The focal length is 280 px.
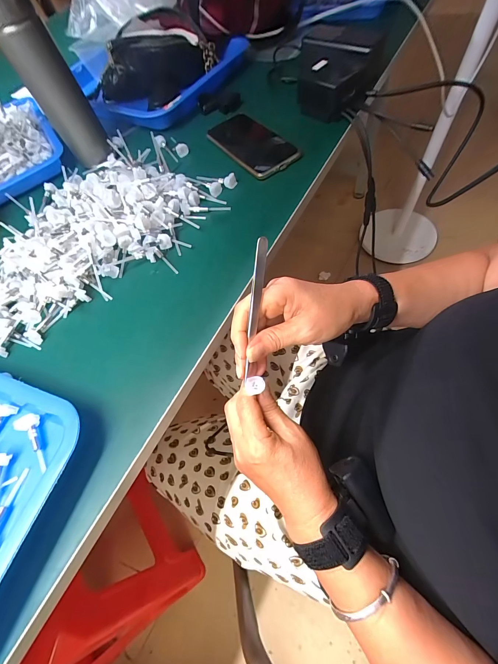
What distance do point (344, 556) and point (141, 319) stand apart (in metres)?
0.298

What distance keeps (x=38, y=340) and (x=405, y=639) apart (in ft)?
1.432

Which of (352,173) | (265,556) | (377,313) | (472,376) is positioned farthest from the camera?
(352,173)

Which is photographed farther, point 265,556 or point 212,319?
point 265,556

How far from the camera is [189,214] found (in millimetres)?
389

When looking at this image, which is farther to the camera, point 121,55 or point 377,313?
point 121,55

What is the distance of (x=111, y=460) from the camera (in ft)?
0.850

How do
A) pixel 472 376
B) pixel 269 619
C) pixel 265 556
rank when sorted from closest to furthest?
pixel 472 376
pixel 265 556
pixel 269 619

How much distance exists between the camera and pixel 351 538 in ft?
0.749

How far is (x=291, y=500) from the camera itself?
0.785ft

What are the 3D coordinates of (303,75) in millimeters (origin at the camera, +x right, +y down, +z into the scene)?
(82, -385, 427)

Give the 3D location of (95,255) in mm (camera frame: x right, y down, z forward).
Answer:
(-188, -94, 349)

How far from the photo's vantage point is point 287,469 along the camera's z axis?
0.784 feet

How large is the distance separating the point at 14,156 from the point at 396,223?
1.202 meters

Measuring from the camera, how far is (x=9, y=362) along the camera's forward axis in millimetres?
329

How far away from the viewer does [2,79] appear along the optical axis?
0.584 metres

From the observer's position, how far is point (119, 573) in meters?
0.807

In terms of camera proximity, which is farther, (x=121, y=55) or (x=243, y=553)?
(x=121, y=55)

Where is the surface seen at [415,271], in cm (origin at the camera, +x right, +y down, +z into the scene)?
(18.7, -6.9, 32.0)

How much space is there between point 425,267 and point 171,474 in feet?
1.594

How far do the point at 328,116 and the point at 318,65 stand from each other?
2.84 inches

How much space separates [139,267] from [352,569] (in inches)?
14.75

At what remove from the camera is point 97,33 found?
0.703 m
